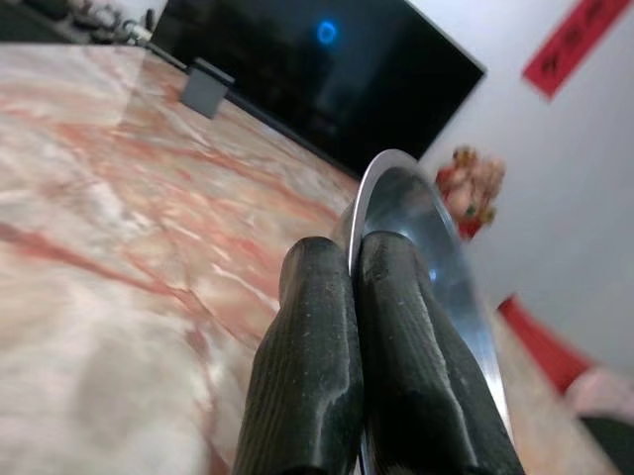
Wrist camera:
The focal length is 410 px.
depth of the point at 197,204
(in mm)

approx. 412 mm

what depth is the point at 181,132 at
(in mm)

approx. 559 mm

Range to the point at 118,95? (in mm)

approx. 529 mm

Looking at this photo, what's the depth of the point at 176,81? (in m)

approx. 0.767 m

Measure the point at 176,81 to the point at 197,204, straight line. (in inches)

approx. 18.5 in

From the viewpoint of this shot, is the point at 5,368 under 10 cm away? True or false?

false

